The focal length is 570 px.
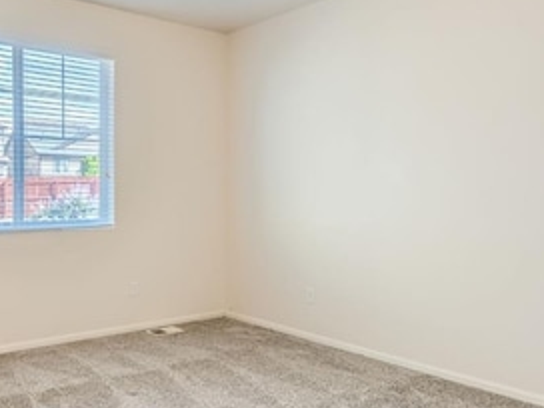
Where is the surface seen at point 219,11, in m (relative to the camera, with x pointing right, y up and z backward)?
(-0.44, 1.52, -4.45)

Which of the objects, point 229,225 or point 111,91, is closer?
point 111,91

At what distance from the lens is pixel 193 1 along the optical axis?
13.8 feet

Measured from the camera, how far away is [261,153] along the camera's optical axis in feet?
15.7

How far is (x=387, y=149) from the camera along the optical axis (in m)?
3.94

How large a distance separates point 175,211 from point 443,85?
227 cm

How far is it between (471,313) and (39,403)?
249 cm

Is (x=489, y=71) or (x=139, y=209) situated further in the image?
(x=139, y=209)

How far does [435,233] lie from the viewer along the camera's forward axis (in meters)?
3.71

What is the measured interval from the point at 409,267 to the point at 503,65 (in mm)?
1322

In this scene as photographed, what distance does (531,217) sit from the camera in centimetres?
330

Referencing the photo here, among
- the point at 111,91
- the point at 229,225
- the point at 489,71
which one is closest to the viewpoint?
the point at 489,71

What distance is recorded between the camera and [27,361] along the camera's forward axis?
3.54 meters

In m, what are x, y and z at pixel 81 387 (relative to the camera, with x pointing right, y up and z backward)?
(-1.09, -1.04, -3.14)

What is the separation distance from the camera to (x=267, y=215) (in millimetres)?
4765

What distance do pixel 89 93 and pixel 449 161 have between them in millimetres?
2567

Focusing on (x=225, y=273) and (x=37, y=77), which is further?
(x=225, y=273)

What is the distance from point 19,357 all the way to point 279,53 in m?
3.00

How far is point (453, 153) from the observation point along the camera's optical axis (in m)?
3.61

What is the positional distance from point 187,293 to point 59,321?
1.17m

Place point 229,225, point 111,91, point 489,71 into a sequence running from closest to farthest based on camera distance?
point 489,71, point 111,91, point 229,225

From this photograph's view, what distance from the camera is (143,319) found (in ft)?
14.8

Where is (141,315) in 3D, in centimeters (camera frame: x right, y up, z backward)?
(-107, -89, -451)
